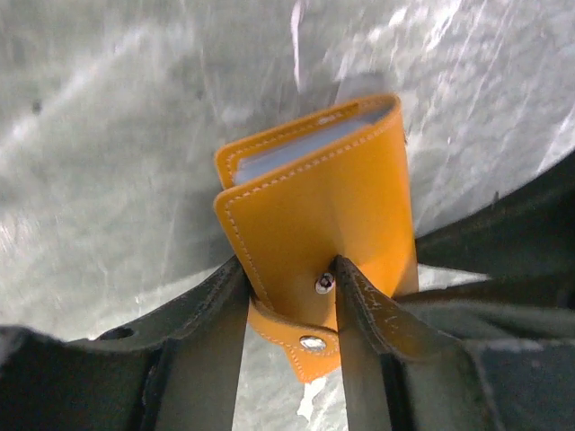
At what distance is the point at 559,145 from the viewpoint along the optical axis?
0.690 feet

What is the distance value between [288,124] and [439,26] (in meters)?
0.075

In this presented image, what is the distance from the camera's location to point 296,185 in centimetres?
12.2

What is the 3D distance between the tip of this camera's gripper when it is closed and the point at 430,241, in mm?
70

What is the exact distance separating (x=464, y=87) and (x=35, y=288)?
0.184m

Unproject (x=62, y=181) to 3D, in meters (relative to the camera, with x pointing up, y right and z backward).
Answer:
(0.010, -0.069, -0.123)

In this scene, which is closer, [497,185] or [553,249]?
[553,249]

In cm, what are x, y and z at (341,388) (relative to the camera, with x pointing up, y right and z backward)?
(-10.3, 3.3, -22.8)

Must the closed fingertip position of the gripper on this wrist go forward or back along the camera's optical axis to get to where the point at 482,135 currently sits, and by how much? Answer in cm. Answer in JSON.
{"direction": "forward", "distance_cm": 3.4}

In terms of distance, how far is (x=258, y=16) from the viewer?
12.3 cm

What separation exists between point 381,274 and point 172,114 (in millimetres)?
100

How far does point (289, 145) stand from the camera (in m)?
0.135

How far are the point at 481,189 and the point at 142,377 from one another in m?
0.194

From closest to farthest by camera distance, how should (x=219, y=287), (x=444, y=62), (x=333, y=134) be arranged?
1. (x=219, y=287)
2. (x=333, y=134)
3. (x=444, y=62)

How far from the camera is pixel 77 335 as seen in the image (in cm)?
14.7

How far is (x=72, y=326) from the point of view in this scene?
0.475 feet

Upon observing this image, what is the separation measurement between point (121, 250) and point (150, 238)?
0.010m

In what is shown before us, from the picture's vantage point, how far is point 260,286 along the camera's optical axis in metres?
0.131

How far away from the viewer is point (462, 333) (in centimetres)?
15.0

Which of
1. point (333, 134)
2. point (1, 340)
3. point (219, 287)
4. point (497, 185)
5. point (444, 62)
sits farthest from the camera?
point (497, 185)

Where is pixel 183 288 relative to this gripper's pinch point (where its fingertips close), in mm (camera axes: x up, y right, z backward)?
(-11, -44, -7)

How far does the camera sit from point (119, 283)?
14.4cm

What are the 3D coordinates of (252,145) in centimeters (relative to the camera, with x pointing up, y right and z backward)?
(2.4, -1.1, -13.3)

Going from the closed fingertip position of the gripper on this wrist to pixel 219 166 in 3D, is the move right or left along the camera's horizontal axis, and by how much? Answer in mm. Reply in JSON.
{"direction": "left", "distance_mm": 25}

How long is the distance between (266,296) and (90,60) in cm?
8.9

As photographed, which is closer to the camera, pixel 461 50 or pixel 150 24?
pixel 150 24

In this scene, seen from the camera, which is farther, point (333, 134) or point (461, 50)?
point (461, 50)
